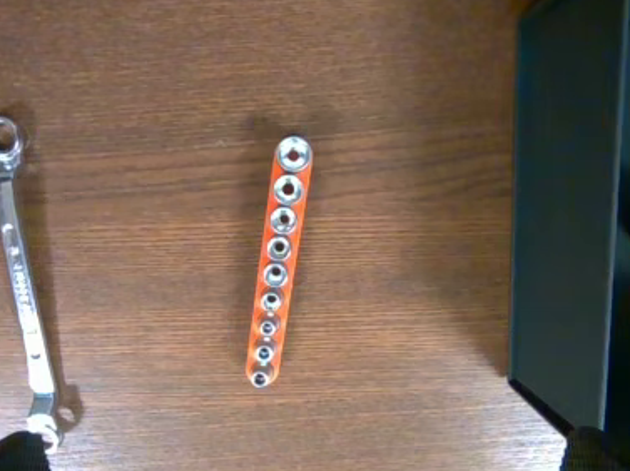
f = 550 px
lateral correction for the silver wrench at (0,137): Left.
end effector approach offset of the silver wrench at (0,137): 8 inches.
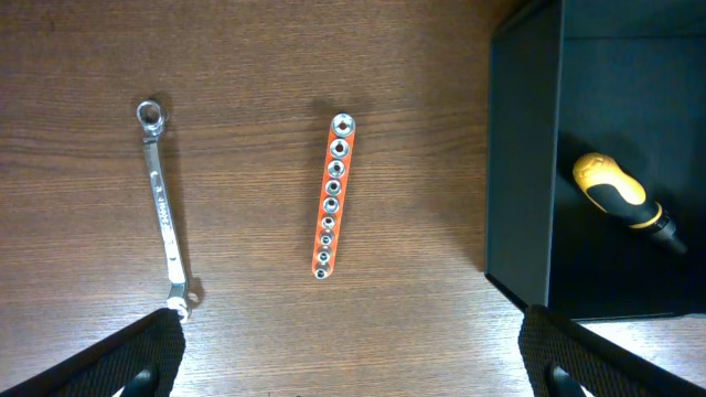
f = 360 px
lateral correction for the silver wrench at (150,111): Left.
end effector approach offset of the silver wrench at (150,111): 8 inches.
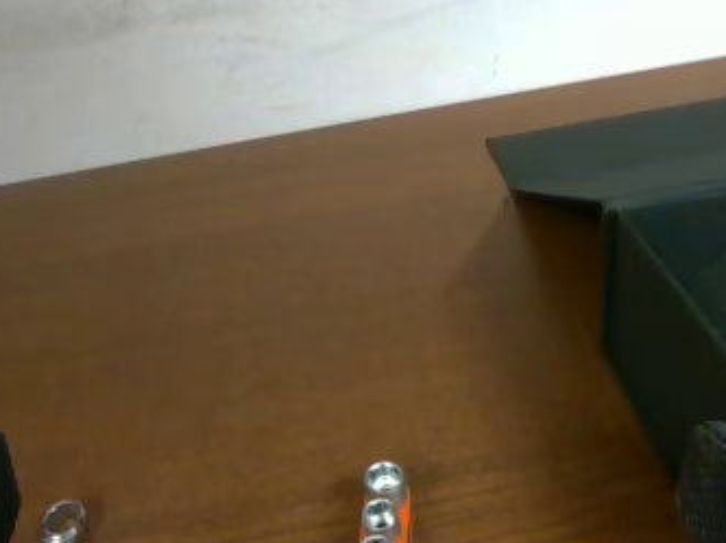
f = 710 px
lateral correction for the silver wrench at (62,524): Left.
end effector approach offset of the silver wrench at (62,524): 6 inches.
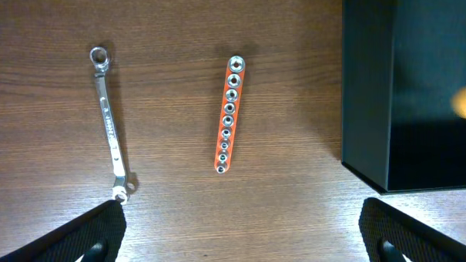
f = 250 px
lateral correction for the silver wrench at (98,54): Left.
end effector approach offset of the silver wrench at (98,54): 7 inches.
